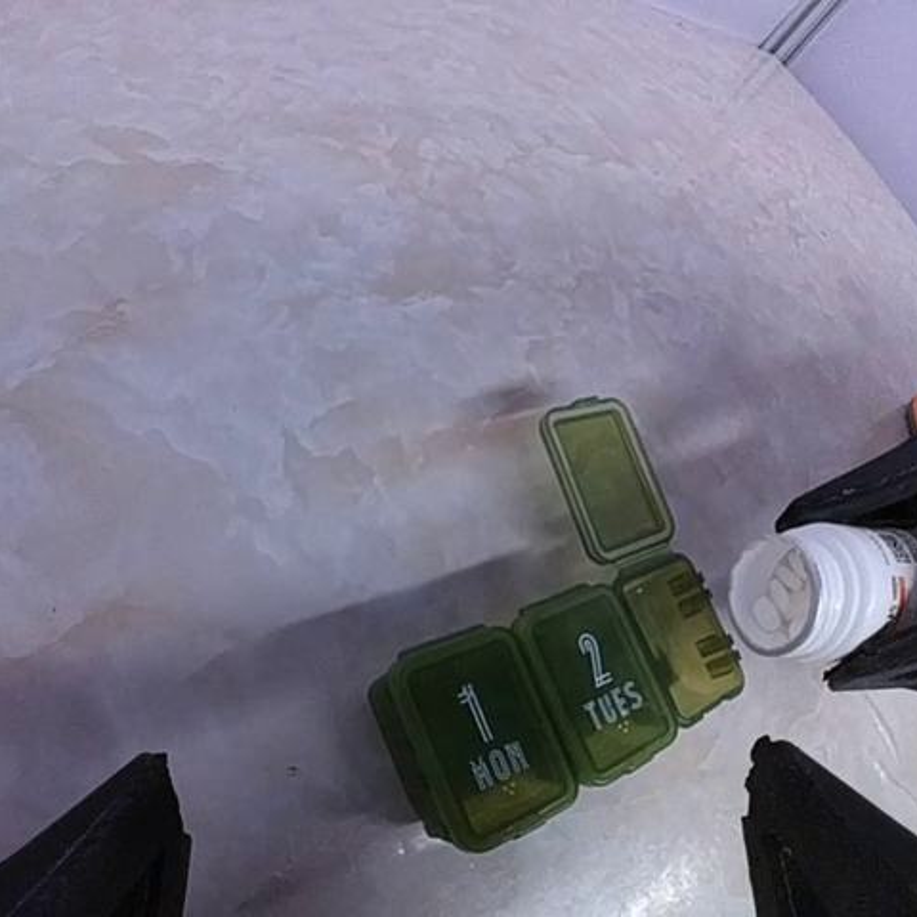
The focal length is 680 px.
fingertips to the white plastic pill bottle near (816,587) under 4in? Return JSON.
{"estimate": true}

